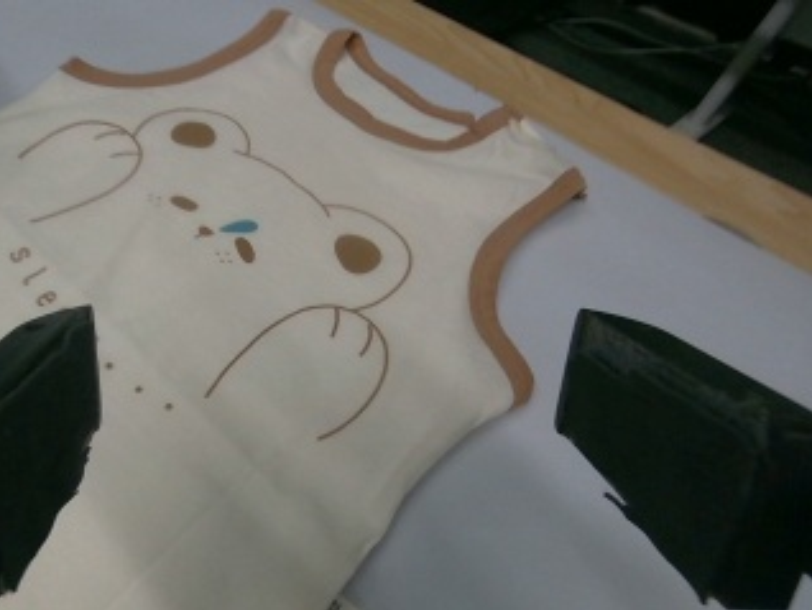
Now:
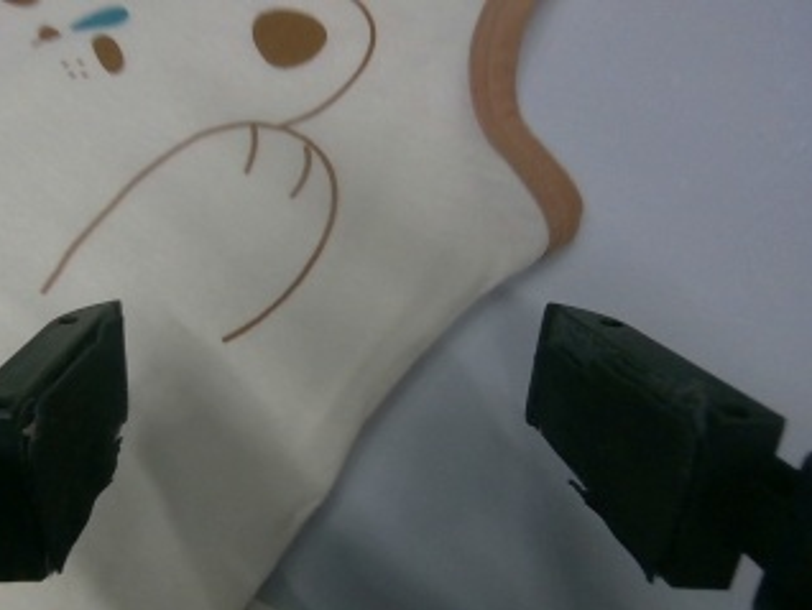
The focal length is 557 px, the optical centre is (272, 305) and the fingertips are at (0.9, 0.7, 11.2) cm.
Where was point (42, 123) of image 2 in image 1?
[203, 290]
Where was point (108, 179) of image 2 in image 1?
[246, 330]
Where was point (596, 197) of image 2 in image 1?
[542, 377]
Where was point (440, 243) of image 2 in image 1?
[450, 394]
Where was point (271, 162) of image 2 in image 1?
[347, 332]
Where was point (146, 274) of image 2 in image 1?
[271, 392]
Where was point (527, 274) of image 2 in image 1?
[501, 419]
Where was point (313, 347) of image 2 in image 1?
[372, 448]
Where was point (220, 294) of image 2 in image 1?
[316, 410]
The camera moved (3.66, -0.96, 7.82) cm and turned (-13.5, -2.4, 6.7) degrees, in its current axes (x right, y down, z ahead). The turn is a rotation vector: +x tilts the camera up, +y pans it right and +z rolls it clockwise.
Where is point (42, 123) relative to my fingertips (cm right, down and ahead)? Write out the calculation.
In image 1: (203, 290)
Lens distortion: small
Without the rotation = (203, 290) rotated by (13.5, 2.4, -6.7) degrees = (216, 163)
Parallax in x = 216 - 42 = 174 px
Pixels from centre = 216 - 272 = -56 px
Depth = (focal length · move right - pixels from centre · move ahead) / parallax = (557 · 3.66 - (-56) · 7.82) / 174 = (2038.62 - (-437.92)) / 174 = 2476.54 / 174 = 14.2 cm
Right of the camera = (x - centre x) · depth / focal length = (42 - 272) · 14.2 / 557 = -5.9 cm
Down from the camera = (y - centre y) · depth / focal length = (123 - 305) · 14.2 / 557 = -4.6 cm
Offset = (right, down, depth) - fingertips = (-5.9, -4.6, 14.2) - (0.9, 0.7, 11.2) = (-6.8, -5.3, 3.0) cm
Is that point where the fingertips would close? no
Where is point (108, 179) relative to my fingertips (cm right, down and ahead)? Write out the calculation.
In image 1: (246, 330)
Lens distortion: small
Without the rotation = (246, 330) rotated by (13.5, 2.4, -6.7) degrees = (265, 199)
Parallax in x = 265 - 108 = 157 px
Pixels from centre = 265 - 272 = -7 px
Depth = (focal length · move right - pixels from centre · move ahead) / parallax = (557 · 3.66 - (-7) · 7.82) / 157 = (2038.62 - (-54.74)) / 157 = 2093.36 / 157 = 13.3 cm
Right of the camera = (x - centre x) · depth / focal length = (108 - 272) · 13.3 / 557 = -3.9 cm
Down from the camera = (y - centre y) · depth / focal length = (179 - 305) · 13.3 / 557 = -3.0 cm
Offset = (right, down, depth) - fingertips = (-3.9, -3.0, 13.3) - (0.9, 0.7, 11.2) = (-4.8, -3.7, 2.1) cm
Is that point where the fingertips would close? no
